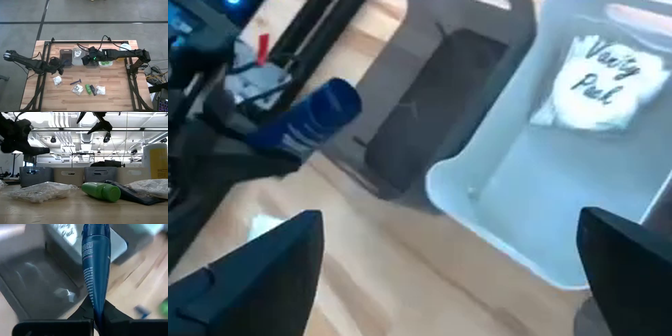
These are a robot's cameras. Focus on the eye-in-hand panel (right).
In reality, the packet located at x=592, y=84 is 0.066 m wide.
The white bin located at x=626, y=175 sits 0.334 m from the camera.
